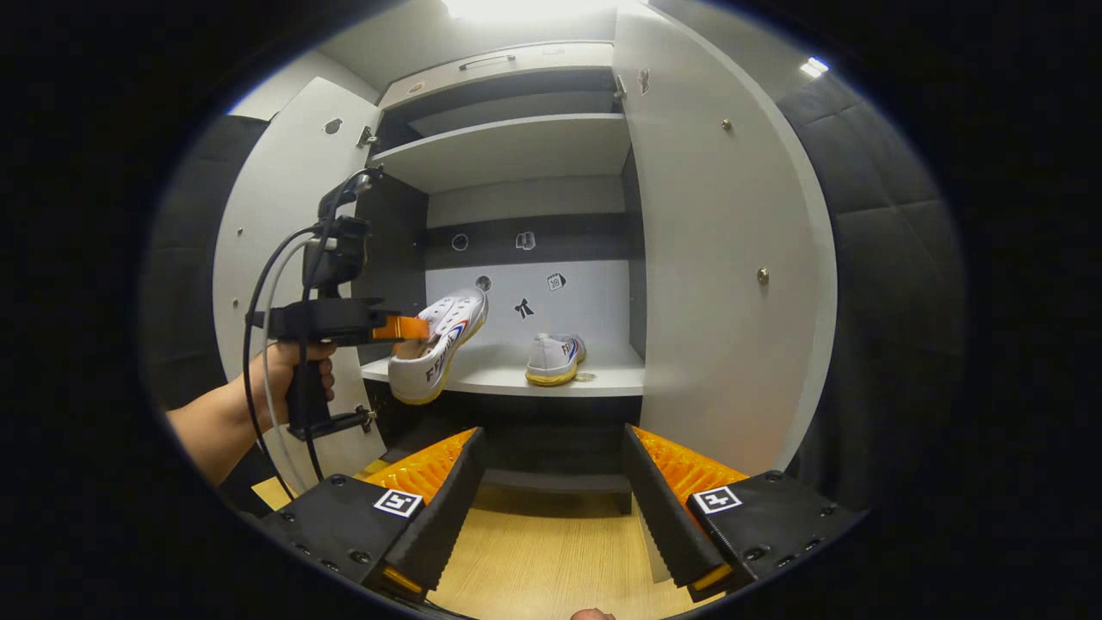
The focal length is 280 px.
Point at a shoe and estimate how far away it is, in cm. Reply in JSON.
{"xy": [556, 356], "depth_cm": 35.1}
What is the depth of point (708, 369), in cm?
16.3
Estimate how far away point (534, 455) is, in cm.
43.7
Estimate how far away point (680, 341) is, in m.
0.218
